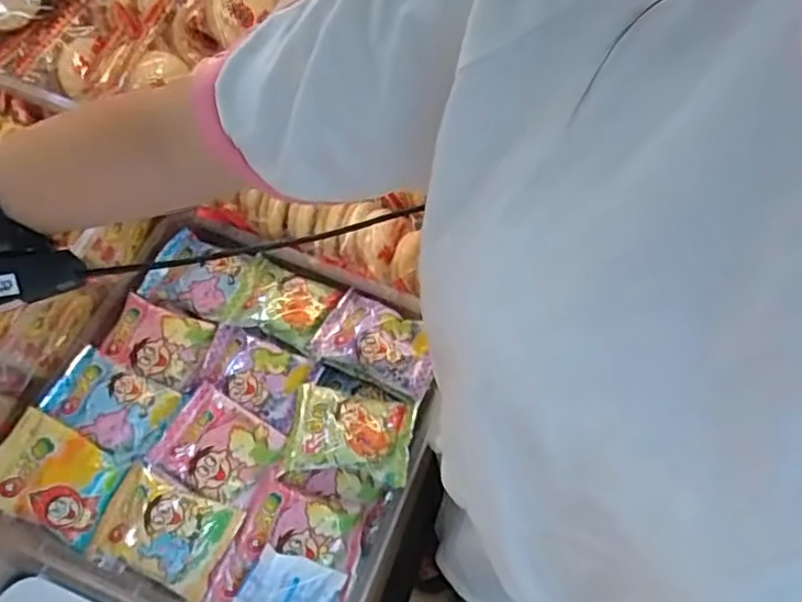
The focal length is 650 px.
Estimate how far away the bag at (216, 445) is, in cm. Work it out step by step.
Edge pixels: (175, 418), (261, 477)
Physical span ~ 8.4 cm
Span in the image = sqrt((261 - 175)**2 + (477 - 418)**2) = 104 px
Depth = focal length * physical span / span in the image = 650 * 8.4 / 104 = 52.5 cm
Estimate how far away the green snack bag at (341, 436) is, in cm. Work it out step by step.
Edge pixels: (286, 440), (408, 460)
Physical span ~ 10.1 cm
Span in the image = sqrt((408 - 286)**2 + (460 - 440)**2) = 124 px
Depth = focal length * physical span / span in the image = 650 * 10.1 / 124 = 52.9 cm
